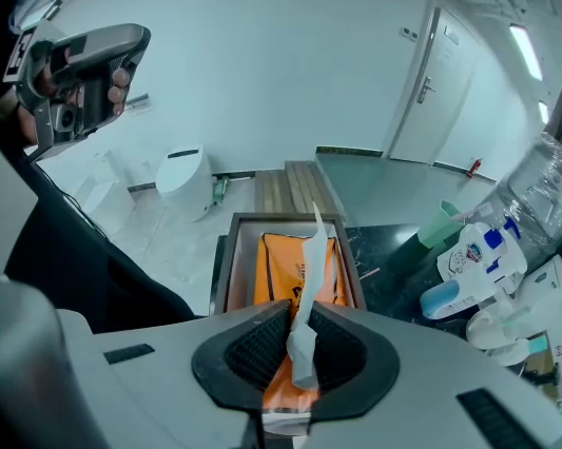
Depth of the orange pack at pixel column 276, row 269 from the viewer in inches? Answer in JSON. {"value_in": 5.2}
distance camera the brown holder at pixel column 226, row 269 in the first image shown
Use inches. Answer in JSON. {"value_in": 5.6}
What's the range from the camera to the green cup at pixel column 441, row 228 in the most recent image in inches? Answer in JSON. {"value_in": 8.4}
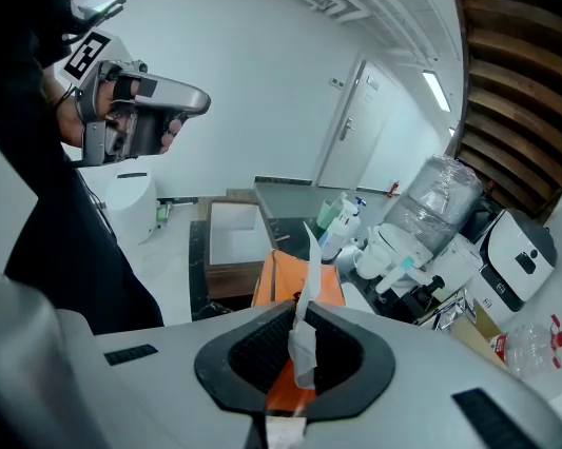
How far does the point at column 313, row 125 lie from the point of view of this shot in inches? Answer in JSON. {"value_in": 70.6}
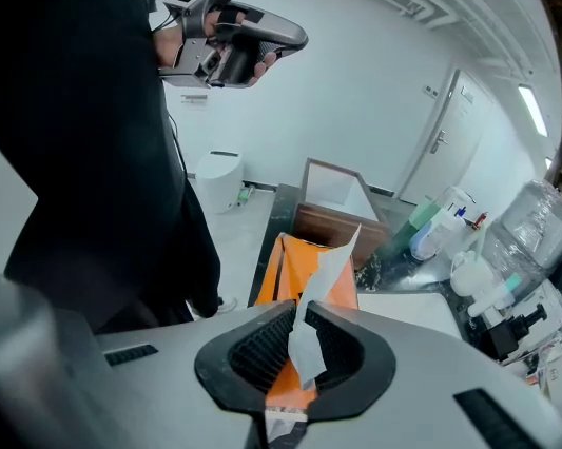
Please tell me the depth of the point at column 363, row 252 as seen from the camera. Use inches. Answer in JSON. {"value_in": 8.4}
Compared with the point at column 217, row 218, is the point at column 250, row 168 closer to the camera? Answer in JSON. {"value": false}
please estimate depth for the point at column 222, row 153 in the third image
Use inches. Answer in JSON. {"value_in": 61.8}
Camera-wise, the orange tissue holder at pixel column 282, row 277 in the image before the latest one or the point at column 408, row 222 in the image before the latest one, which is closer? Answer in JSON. {"value": "orange tissue holder at pixel column 282, row 277 in the image before the latest one"}
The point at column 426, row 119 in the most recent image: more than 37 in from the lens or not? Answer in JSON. {"value": true}
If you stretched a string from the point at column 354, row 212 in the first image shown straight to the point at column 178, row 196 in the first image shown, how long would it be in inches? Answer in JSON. {"value_in": 53.4}
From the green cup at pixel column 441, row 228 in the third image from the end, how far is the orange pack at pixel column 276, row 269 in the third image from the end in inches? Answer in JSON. {"value_in": 12.3}
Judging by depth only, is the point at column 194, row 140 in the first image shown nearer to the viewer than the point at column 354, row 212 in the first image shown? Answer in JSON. {"value": false}
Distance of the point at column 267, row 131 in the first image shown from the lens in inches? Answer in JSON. {"value_in": 57.4}
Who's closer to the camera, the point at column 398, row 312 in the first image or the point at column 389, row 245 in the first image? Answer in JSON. {"value": "point at column 398, row 312 in the first image"}
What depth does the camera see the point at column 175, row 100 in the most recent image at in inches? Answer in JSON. {"value_in": 54.9}
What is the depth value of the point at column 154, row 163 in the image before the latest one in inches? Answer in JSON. {"value_in": 55.4}
